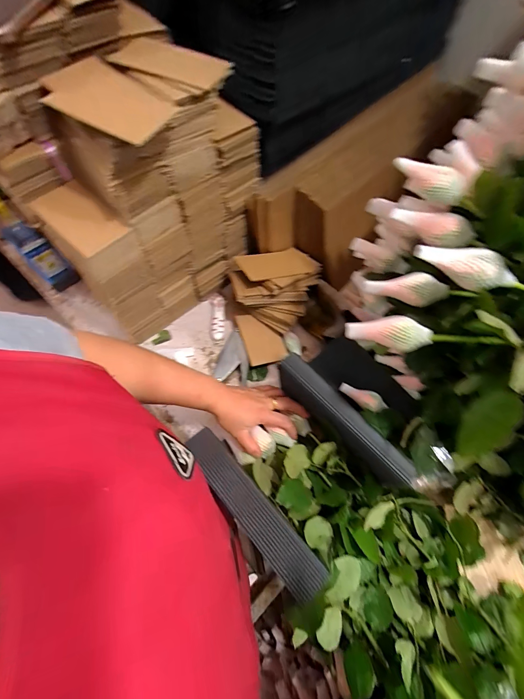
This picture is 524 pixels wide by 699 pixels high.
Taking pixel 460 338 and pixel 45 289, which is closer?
pixel 460 338

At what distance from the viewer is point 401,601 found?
15.54 inches

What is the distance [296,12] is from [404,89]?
1.477 feet

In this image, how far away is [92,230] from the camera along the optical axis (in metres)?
0.440

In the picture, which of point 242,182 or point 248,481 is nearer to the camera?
point 248,481

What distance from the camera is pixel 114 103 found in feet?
1.502

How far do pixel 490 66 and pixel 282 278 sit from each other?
385 millimetres

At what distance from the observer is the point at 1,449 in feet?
0.498

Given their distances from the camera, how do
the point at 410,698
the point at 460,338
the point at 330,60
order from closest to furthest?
the point at 460,338
the point at 410,698
the point at 330,60

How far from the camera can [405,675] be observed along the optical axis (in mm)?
348

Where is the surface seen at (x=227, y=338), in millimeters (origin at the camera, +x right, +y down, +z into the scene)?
(-75, -23, 650)

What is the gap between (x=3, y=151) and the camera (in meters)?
0.412

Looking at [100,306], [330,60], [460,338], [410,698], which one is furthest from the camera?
[100,306]

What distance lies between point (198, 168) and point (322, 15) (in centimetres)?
28.0

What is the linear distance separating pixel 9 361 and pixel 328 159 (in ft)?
2.078

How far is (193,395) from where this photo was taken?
16.98 inches

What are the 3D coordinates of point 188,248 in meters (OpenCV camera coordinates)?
(-0.132, -0.182, 0.547)

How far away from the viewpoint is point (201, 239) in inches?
21.86

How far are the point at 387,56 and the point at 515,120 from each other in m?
0.471

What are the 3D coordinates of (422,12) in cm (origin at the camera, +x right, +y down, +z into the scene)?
(30.9, -64.9, 57.3)

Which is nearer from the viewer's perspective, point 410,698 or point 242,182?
point 410,698

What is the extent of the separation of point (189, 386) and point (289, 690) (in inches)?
22.75

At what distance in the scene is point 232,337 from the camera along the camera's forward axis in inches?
25.23
